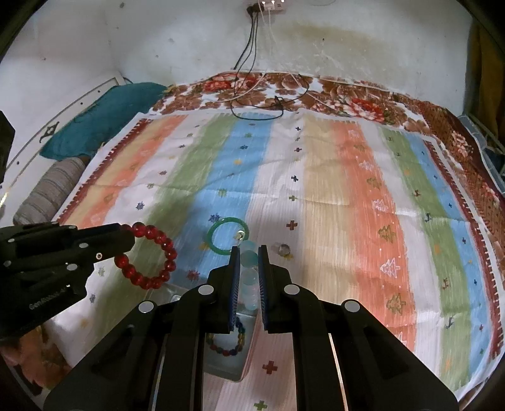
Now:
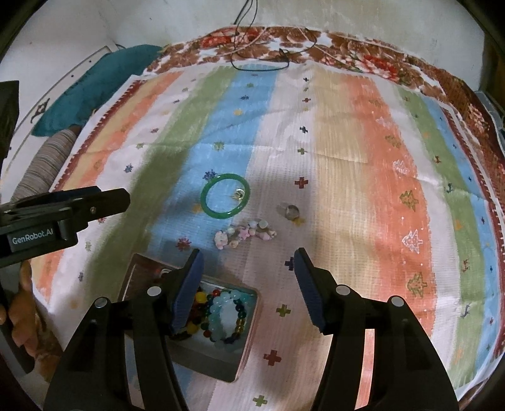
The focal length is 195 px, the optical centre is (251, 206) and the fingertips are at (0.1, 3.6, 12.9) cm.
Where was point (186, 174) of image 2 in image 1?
[193, 216]
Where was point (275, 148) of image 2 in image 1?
[270, 195]
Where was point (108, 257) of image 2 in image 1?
[120, 283]
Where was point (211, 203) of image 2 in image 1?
[216, 242]
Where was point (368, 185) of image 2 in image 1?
[349, 224]
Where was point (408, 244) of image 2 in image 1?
[386, 270]
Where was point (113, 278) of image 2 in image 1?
[125, 301]
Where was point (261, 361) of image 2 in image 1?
[260, 370]
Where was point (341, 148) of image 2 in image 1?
[327, 193]
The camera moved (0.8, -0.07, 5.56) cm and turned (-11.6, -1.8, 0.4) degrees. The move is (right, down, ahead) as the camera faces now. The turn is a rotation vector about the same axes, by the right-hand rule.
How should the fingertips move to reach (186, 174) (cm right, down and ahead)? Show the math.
Same point in image 1: (193, 216)
Lens distortion: too large to triangulate
Depth by eye: about 30.3 cm
Right of the camera: about -10.7 cm
Down from the camera: about -5.2 cm
Offset = (right, down, depth) - fingertips = (-10.7, -5.2, 30.3) - (0.1, 3.6, 12.9) = (-10.8, -8.8, 17.4) cm
Between the fingers? no
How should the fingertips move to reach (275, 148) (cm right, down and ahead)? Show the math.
Same point in image 1: (270, 195)
Lens distortion: small
Corrected for the turn = (270, 195) rotated by (11.6, 1.8, -0.4) degrees = (277, 154)
Parallax in y = 154 - 148 = 6 px, too small to triangulate
Depth by eye: about 30.5 cm
Right of the camera: about 3.8 cm
Down from the camera: about -9.5 cm
Offset = (right, down, depth) - fingertips = (3.8, -9.5, 30.5) - (0.1, 3.6, 12.9) = (3.7, -13.1, 17.6) cm
Between the fingers? no
